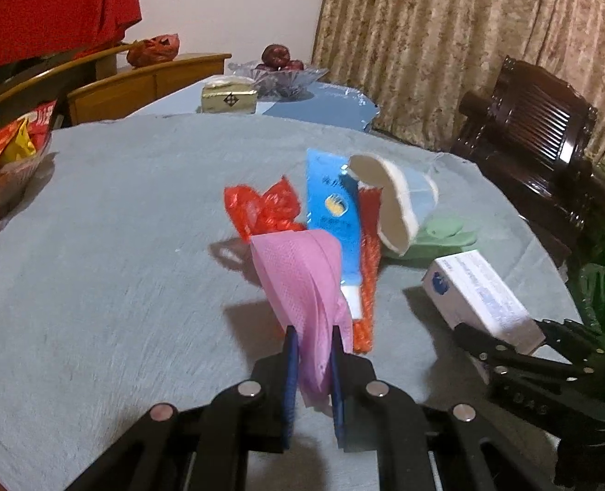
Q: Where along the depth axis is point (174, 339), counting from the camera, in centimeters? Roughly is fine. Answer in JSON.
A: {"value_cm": 18}
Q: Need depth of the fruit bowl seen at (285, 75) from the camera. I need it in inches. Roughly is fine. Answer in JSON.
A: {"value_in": 24}
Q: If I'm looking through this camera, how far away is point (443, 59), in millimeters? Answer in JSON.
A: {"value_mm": 1559}
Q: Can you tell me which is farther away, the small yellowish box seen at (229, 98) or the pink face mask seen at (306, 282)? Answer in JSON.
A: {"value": "small yellowish box"}
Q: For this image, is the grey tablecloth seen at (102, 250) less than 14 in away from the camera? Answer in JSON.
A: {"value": true}
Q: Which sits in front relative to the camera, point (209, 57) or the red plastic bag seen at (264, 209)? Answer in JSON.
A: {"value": "red plastic bag seen at (264, 209)"}
